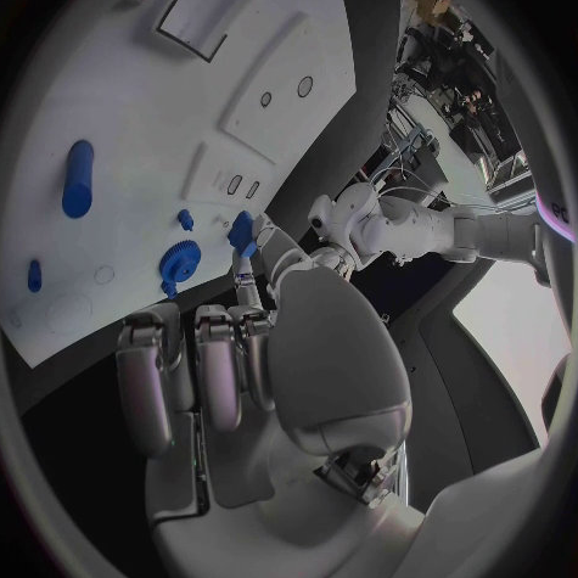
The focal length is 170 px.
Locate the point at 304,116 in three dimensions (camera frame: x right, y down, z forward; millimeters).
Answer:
(21, -173, 160)

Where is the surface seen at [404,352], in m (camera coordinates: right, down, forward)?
(1.719, 0.747, 2.010)

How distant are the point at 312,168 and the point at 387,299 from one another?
10.239ft

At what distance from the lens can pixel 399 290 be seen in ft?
8.743

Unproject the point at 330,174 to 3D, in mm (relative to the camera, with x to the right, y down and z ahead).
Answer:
(109, -239, 381)

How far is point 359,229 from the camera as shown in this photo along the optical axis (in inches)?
9.50

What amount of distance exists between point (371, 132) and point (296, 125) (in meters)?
0.324

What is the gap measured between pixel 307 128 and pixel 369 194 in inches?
4.69

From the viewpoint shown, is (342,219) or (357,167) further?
(357,167)

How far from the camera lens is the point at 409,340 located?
2.099 meters

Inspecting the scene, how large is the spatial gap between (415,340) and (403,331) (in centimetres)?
41.8

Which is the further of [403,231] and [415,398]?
[415,398]

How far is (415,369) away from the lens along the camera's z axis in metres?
1.598

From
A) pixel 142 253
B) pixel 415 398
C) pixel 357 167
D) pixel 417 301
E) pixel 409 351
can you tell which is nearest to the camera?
pixel 142 253

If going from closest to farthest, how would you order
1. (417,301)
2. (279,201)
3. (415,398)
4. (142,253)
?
(142,253) < (279,201) < (415,398) < (417,301)

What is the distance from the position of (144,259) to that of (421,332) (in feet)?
9.353

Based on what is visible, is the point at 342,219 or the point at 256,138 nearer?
the point at 256,138

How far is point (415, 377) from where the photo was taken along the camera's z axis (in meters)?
1.506

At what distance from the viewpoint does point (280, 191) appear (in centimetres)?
28.3

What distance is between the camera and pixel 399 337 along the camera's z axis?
2346 mm

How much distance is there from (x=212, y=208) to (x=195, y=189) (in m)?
0.049

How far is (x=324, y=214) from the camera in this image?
0.238m

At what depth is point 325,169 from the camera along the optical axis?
0.342m
